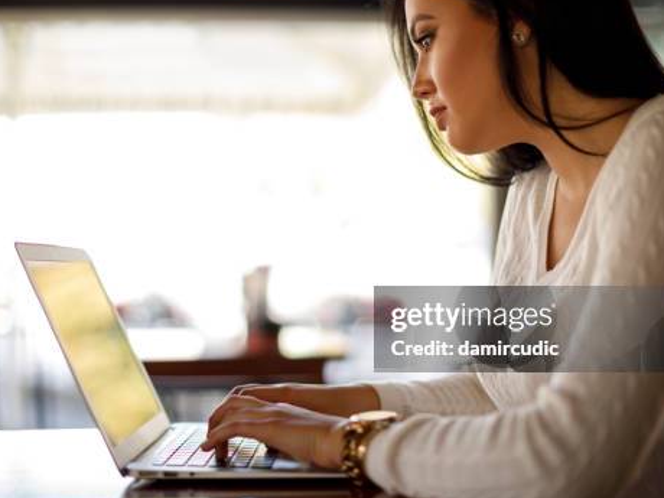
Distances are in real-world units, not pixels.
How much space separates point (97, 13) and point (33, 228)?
124 centimetres

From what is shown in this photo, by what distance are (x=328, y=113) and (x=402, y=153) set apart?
53 centimetres

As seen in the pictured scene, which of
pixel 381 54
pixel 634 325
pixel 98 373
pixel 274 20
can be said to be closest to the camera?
pixel 634 325

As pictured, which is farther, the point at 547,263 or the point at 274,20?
the point at 274,20

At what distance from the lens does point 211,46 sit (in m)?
4.76

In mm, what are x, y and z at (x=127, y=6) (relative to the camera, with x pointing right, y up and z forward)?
(-826, 981, 3830)

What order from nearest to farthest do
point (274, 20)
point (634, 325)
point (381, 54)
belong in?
point (634, 325), point (274, 20), point (381, 54)

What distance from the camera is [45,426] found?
4.63 meters

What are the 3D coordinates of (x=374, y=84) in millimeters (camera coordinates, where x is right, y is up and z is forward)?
(223, 864, 5025)

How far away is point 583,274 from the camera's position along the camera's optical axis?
1177 millimetres

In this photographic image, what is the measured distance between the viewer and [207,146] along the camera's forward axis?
5.19m

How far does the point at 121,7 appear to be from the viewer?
383 cm

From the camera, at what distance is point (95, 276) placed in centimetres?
143

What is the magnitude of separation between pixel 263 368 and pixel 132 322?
93.9 inches

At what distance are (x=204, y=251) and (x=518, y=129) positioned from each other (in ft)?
13.5

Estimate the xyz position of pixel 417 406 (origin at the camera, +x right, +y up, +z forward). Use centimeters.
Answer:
(12, -22, 136)

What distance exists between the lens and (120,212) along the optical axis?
17.0 feet

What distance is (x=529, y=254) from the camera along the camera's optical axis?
1.41 m

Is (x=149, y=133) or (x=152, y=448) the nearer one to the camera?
(x=152, y=448)

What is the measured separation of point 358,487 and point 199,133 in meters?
4.28

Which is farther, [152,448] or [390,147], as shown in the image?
[390,147]

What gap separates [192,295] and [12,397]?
46.5 inches

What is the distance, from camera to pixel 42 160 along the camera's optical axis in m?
4.75
